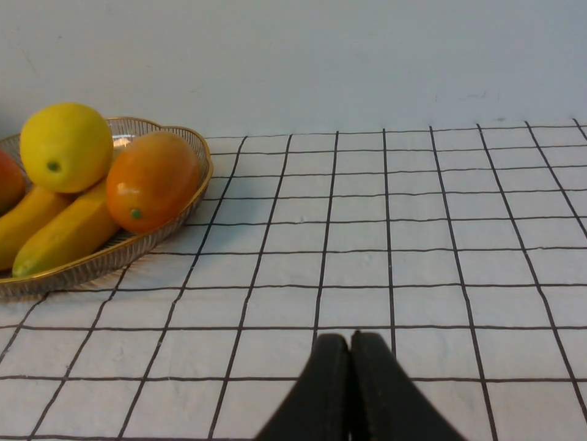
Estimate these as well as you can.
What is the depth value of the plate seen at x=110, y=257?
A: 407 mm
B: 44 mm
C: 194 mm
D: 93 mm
A: 407 mm
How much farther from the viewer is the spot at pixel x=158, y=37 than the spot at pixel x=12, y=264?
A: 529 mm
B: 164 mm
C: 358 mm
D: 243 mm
B: 164 mm
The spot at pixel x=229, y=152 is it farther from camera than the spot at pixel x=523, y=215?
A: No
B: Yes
B: Yes
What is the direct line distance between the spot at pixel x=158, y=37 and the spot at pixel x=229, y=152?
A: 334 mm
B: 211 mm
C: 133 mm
C: 133 mm
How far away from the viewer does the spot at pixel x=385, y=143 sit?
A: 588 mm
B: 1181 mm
A: 588 mm
